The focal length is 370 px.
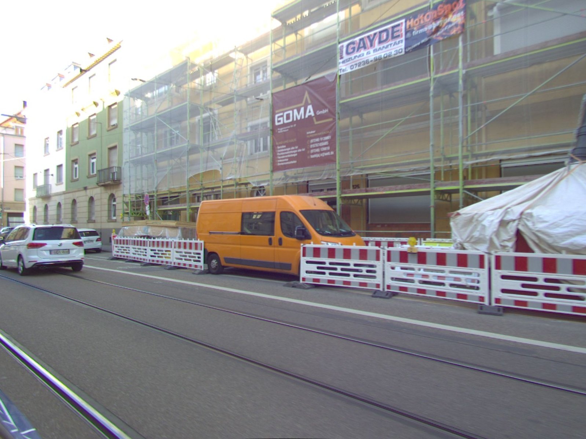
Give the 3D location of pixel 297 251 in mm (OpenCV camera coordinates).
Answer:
(133, 824, 9564)

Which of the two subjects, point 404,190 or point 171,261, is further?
point 171,261

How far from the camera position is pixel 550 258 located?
610cm

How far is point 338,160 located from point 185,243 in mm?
6031

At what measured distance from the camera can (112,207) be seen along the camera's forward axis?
28136 mm

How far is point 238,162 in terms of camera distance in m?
17.8

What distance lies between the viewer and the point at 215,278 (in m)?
11.1

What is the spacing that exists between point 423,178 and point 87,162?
28525 mm

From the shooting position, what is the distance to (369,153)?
43.6ft

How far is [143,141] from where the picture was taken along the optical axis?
67.1 feet

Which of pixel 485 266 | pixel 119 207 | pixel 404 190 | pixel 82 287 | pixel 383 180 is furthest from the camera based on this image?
pixel 119 207

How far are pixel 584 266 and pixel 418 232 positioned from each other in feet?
20.7

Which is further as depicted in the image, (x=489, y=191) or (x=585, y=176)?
(x=489, y=191)

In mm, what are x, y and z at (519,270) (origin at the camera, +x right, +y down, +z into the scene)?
(3911, 850, 6365)

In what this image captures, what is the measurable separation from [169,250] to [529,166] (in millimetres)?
12047

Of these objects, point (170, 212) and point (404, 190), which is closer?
point (404, 190)

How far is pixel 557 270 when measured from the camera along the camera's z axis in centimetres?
605

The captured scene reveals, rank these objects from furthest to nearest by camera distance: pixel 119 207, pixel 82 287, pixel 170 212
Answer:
pixel 119 207 > pixel 170 212 > pixel 82 287

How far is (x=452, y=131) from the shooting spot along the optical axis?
11.2m

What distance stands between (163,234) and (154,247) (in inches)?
57.7

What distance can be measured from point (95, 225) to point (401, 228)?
25669 millimetres

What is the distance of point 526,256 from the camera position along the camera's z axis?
631 centimetres

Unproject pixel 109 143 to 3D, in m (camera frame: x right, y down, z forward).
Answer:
(-14.02, -5.62, 27.74)
